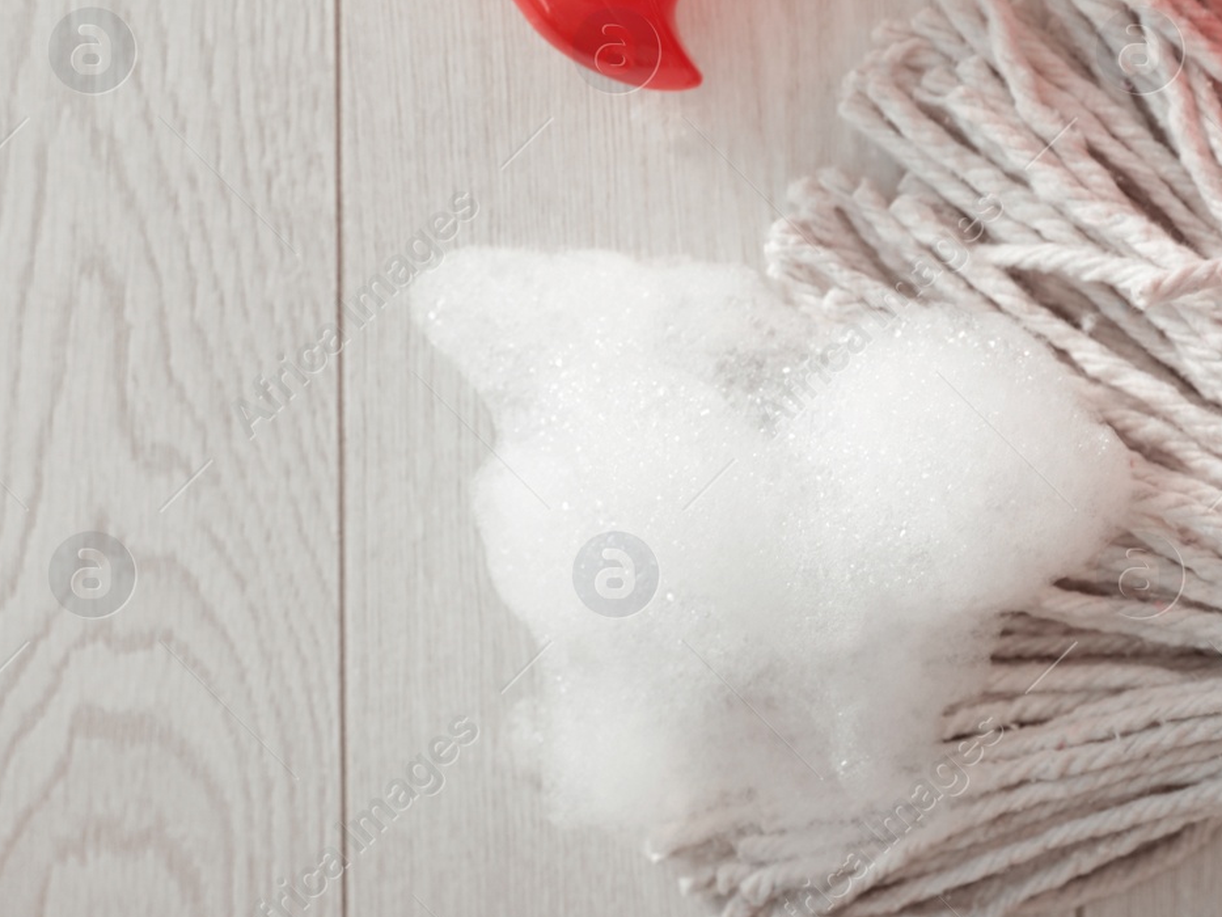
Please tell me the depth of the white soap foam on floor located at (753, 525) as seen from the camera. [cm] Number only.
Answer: 54.7
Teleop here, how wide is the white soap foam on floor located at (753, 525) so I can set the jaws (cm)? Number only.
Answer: 15.5
